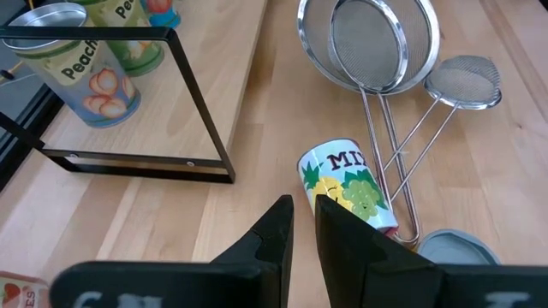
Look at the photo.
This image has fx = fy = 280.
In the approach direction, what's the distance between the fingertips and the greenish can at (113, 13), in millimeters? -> 216
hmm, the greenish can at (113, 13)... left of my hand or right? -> left
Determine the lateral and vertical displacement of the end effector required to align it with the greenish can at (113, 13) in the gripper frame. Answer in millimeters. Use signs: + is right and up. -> (-177, 98)
